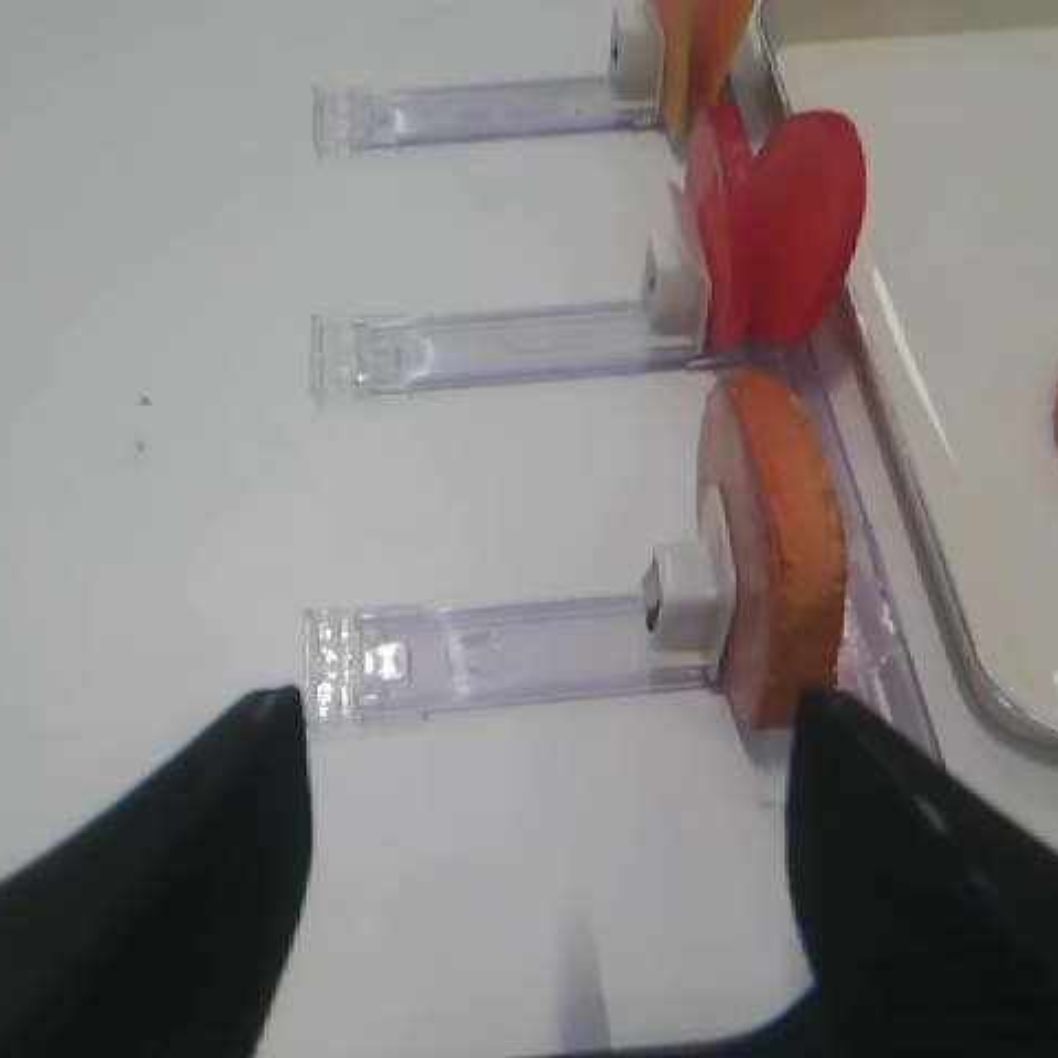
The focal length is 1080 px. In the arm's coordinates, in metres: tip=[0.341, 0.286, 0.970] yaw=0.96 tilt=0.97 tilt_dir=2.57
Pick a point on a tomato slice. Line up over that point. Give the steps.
Tomato slice: pixel (812, 170)
Where the gripper would land: (578, 1014)
Gap right in the picture ≈ 0.084 m
Gap up in the picture ≈ 0.239 m
Picture right, in the arm's axes = (cos(yaw), sin(yaw)) = (cos(0.96), sin(0.96)) = (0.574, 0.819)
Picture up, in the arm's axes = (-sin(yaw), cos(yaw)) = (-0.819, 0.574)
Move = gap right × picture right + gap up × picture up = 0.084 × (0.574, 0.819) + 0.239 × (-0.819, 0.574) = (-0.148, 0.206) m
New position = tip + move = (0.341, 0.286) + (-0.148, 0.206) = (0.193, 0.492) m
Distance to move = √((-0.148)² + 0.206²) = 0.254 m
Already lined up (within 0.02 m)? 0.254 ≥ 0.02, so no
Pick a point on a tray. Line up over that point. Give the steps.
Tray: pixel (1056, 188)
Where the gripper would land: (578, 1014)
Gap right in the picture ≈ 0.208 m
Gap up in the picture ≈ 0.310 m
Picture right, in the arm's axes = (cos(yaw), sin(yaw)) = (cos(0.96), sin(0.96)) = (0.574, 0.819)
Picture up, in the arm's axes = (-sin(yaw), cos(yaw)) = (-0.819, 0.574)
Move = gap right × picture right + gap up × picture up = 0.208 × (0.574, 0.819) + 0.310 × (-0.819, 0.574) = (-0.134, 0.348) m
New position = tip + move = (0.341, 0.286) + (-0.134, 0.348) = (0.207, 0.634) m
Distance to move = √((-0.134)² + 0.348²) = 0.373 m
Already lined up (within 0.02 m)? 0.373 ≥ 0.02, so no
